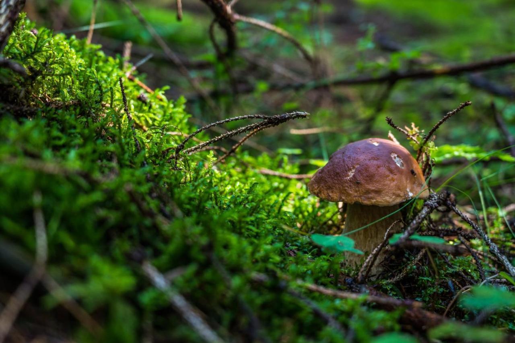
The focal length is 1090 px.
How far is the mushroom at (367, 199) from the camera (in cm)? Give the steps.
Edges: (344, 256), (426, 182)
Actual span ≈ 8.0 cm
Span in the image = √((426 - 344)² + (256 - 182)²) = 110 px
Depth = focal length × actual span / span in the image = 1090 × 8.0 / 110 = 79.3 cm
